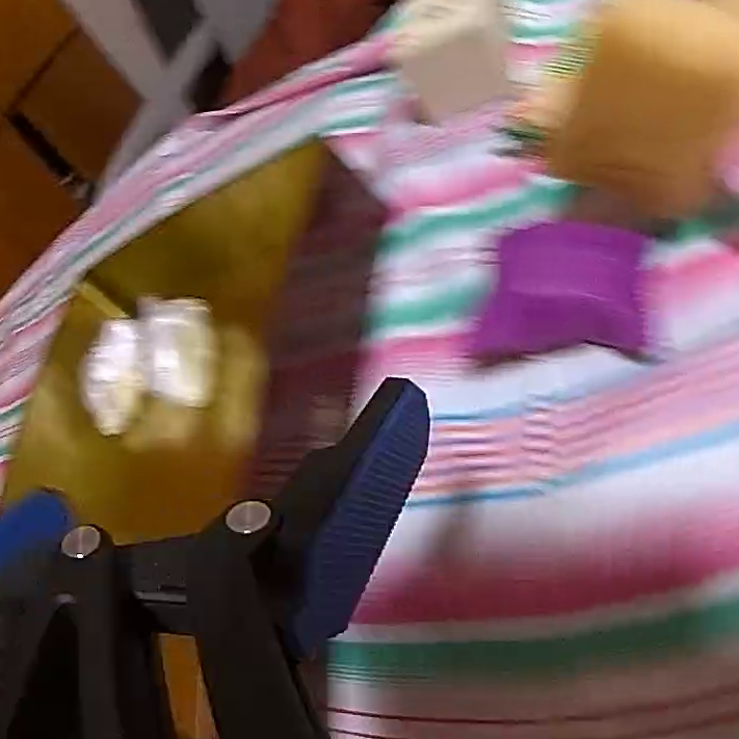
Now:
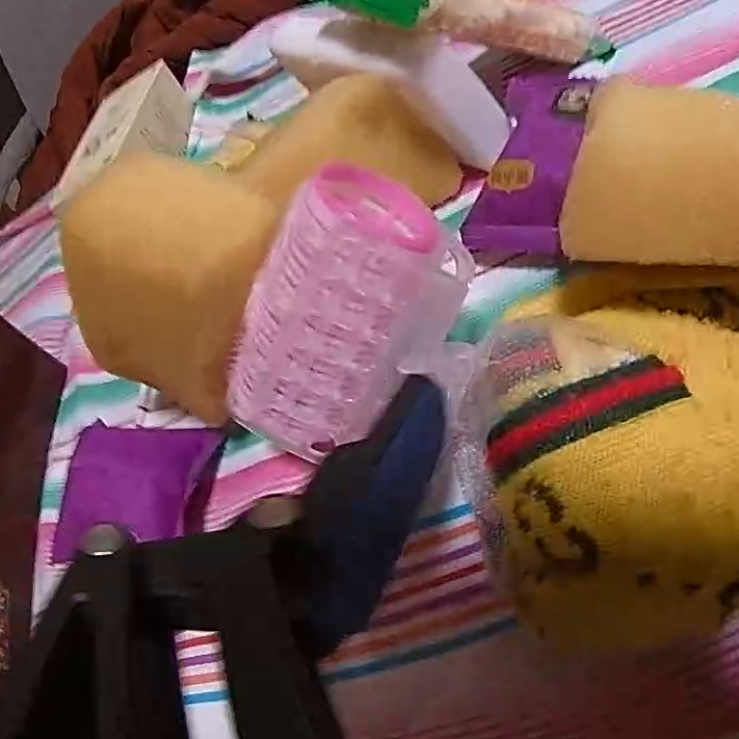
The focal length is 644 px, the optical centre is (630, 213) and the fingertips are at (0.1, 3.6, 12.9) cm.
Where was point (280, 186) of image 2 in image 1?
out of view
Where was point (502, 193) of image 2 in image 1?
out of view
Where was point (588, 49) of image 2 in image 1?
out of view
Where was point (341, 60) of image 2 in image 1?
out of view
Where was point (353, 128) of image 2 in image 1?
out of view
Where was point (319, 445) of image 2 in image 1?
out of view
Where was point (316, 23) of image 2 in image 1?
out of view
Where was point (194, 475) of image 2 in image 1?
[640, 262]
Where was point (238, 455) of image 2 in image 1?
[673, 250]
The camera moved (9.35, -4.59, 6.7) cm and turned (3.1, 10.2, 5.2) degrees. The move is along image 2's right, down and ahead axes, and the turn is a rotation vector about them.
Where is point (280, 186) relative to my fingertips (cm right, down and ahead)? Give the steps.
In image 1: out of view, so can't triangulate
Depth by eye ≈ 16.4 cm
Right of the camera ≈ -10.0 cm
Down from the camera ≈ -0.8 cm
From the fingertips = (right, down, depth) − fingertips = (-10.0, -0.8, 16.4) − (0.1, 3.6, 12.9) = (-10.1, -4.4, 3.5) cm
Between the fingers? no
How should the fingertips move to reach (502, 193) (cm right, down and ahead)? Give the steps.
In image 1: out of view, so can't triangulate
Depth by eye ≈ 17.0 cm
Right of the camera = (x − centre x) × depth / focal length = (502 − 630) × 17.0 / 644 = -3.4 cm
Down from the camera = (y − centre y) × depth / focal length = (193 − 213) × 17.0 / 644 = -0.5 cm
From the fingertips = (right, down, depth) − fingertips = (-3.4, -0.5, 17.0) − (0.1, 3.6, 12.9) = (-3.5, -4.1, 4.1) cm
Between the fingers? no
